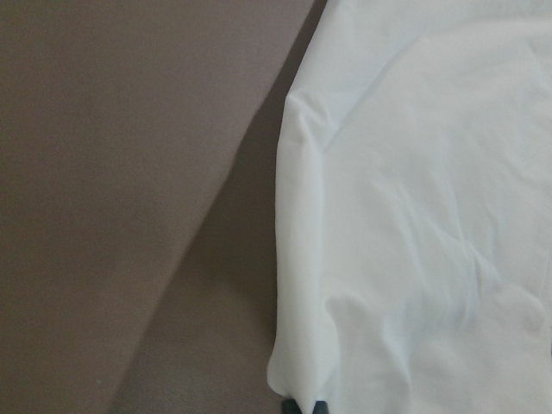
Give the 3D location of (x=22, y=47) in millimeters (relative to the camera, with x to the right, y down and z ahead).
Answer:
(-106, -68, 167)

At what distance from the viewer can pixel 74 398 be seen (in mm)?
170

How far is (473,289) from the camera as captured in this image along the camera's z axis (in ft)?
1.017

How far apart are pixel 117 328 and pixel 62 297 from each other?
27 millimetres

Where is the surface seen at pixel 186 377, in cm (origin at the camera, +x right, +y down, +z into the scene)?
(-4.4, 8.2, 19.5)

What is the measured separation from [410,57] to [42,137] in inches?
9.27

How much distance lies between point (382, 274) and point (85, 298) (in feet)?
0.572

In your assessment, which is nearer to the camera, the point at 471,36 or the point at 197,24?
the point at 197,24

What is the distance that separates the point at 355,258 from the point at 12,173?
186 mm

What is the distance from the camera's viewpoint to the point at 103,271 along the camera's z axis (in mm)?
178

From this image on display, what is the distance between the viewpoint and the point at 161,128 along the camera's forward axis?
0.195 m

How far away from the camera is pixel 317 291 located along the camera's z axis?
180 millimetres

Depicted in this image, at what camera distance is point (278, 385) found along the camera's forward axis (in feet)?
0.537

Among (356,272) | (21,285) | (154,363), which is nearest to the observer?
(21,285)

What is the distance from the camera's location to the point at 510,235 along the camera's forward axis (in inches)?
13.36

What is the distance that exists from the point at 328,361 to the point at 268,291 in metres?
0.052

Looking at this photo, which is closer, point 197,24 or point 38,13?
point 38,13

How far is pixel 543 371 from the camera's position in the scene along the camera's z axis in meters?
0.355

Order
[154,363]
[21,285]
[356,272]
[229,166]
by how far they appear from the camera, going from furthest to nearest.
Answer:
[356,272] > [229,166] > [154,363] > [21,285]

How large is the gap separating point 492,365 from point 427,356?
8.3 cm

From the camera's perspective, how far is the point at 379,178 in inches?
10.46

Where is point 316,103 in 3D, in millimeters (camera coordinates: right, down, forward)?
(23, -63, 236)

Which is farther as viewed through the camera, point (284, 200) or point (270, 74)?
point (270, 74)
